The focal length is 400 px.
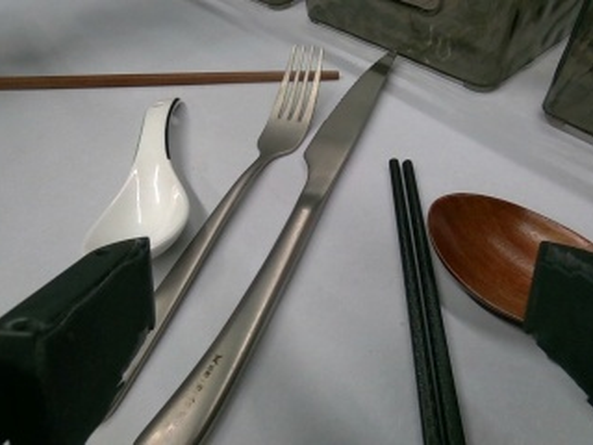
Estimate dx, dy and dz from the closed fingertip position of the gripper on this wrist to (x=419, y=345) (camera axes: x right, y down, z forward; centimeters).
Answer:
(3.0, 3.1, 1.5)

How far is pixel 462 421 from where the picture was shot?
0.114 m

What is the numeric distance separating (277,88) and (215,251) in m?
0.118

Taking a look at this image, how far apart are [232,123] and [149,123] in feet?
0.142

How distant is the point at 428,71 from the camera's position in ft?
0.730

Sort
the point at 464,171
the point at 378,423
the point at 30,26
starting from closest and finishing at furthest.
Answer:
the point at 378,423 → the point at 464,171 → the point at 30,26

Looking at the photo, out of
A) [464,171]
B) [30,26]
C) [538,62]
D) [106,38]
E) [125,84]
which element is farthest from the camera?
[30,26]

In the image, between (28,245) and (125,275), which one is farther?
(28,245)

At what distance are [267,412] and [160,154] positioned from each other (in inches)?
5.00

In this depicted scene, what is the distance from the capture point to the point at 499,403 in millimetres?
115

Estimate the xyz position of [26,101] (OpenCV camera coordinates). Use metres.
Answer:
(-0.183, -0.082, 0.271)

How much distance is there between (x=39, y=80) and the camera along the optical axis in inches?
11.10

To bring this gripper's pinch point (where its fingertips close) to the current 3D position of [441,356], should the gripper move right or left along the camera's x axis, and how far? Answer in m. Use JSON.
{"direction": "right", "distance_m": 0.036}

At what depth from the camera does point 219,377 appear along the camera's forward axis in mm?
128

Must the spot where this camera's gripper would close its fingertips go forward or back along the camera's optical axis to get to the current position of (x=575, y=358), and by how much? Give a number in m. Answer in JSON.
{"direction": "back", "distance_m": 0.035}

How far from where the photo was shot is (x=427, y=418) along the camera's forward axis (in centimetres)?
11.4

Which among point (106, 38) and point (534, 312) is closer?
point (534, 312)

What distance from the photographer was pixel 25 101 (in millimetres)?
272

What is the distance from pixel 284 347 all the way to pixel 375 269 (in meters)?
0.044

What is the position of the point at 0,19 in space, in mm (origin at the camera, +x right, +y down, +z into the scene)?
(-279, -192, 378)

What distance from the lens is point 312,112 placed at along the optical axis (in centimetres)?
20.6

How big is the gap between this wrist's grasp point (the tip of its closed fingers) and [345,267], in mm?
41

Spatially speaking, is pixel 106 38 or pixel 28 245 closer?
pixel 28 245

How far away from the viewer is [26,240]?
0.187 meters

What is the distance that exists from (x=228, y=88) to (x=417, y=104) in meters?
0.112

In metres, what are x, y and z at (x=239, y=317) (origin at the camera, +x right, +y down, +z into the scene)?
(-0.020, 0.033, 0.140)

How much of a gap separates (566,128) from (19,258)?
25.2cm
